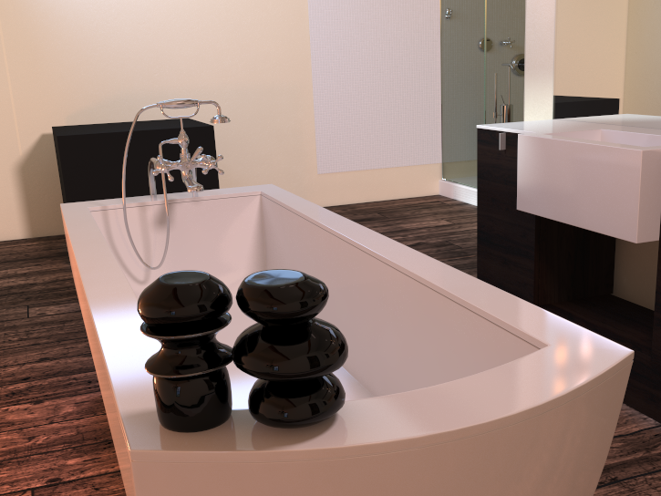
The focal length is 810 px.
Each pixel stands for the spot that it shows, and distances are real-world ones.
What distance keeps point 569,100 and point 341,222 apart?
4.32ft

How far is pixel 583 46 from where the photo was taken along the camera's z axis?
10.1ft

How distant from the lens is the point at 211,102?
109 inches

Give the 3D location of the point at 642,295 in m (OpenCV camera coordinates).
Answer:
(1.15, 0.18, 2.97)

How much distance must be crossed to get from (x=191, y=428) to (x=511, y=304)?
735mm

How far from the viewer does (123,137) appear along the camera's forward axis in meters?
4.57

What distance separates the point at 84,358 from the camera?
3241mm

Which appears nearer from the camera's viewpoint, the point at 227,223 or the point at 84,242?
the point at 84,242

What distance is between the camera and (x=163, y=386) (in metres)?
1.07

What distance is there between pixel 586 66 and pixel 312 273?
1.40m

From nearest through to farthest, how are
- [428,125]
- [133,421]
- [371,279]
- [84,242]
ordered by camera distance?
[133,421] → [371,279] → [84,242] → [428,125]

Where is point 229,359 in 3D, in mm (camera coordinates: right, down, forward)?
(-136, 150, 1085)

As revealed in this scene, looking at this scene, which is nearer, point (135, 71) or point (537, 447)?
point (537, 447)

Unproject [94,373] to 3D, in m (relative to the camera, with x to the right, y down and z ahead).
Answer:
(-0.90, 0.48, 3.08)

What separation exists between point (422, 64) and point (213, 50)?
64.8 inches

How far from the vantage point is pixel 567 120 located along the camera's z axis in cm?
321

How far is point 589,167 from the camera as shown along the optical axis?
8.02ft

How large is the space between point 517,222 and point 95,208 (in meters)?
1.53

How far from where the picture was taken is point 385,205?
20.4 ft

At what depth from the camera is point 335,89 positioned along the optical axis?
6.11m

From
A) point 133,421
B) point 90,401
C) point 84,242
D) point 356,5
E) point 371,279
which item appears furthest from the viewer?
point 356,5

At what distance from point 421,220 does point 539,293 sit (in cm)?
267
